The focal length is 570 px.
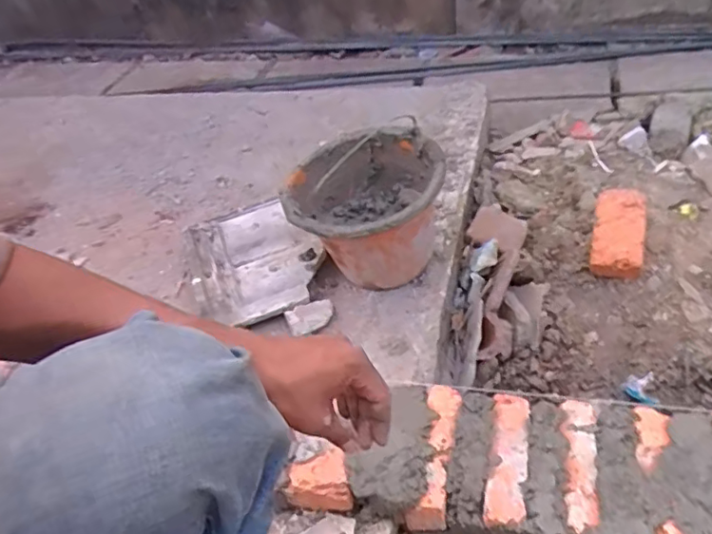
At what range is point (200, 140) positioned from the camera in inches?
53.82

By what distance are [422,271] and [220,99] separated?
89.2 centimetres

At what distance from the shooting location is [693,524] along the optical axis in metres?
0.528

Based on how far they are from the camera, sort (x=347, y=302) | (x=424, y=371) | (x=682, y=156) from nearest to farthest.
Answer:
(x=424, y=371), (x=347, y=302), (x=682, y=156)

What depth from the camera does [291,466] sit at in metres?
0.648

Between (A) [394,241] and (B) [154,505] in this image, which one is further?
(A) [394,241]

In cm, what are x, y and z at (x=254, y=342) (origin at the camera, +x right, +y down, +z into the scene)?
(-7.6, 5.7, 43.6)

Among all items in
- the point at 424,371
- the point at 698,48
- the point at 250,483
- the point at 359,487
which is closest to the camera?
the point at 250,483

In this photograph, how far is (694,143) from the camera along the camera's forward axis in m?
1.095

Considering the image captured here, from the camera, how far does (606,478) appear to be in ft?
1.888

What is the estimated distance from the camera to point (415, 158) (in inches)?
34.03

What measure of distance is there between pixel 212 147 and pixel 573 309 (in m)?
0.864

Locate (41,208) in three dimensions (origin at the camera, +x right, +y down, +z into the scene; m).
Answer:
(-0.693, -0.129, 1.305)

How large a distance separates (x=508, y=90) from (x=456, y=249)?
0.831 metres

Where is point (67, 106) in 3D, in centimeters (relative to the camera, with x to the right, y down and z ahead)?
(-80.1, -44.7, 164.3)

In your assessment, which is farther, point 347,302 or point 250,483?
point 347,302

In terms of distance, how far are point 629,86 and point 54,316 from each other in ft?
5.410

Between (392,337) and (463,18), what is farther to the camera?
(463,18)

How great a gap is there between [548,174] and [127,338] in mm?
979

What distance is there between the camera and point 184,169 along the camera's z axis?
1295mm

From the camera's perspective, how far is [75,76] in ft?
7.807

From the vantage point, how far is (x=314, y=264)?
0.909 m

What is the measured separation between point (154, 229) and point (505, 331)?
696 mm
